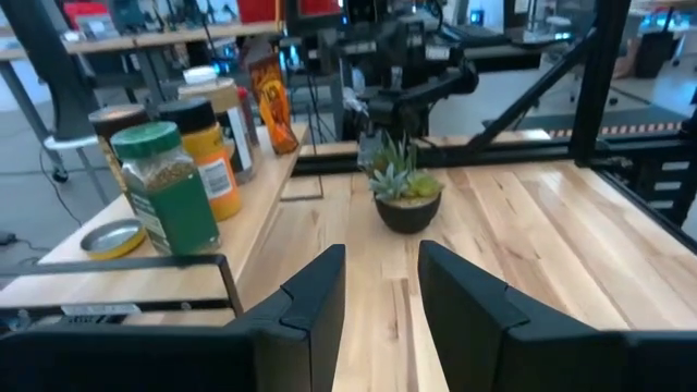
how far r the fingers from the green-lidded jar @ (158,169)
approx. 0.205 metres

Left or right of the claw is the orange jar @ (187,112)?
left

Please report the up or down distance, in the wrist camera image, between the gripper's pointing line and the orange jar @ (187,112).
0.024 metres up

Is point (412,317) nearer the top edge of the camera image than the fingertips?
no

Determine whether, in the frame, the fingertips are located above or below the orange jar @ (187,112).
below

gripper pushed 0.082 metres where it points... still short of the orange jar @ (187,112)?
yes

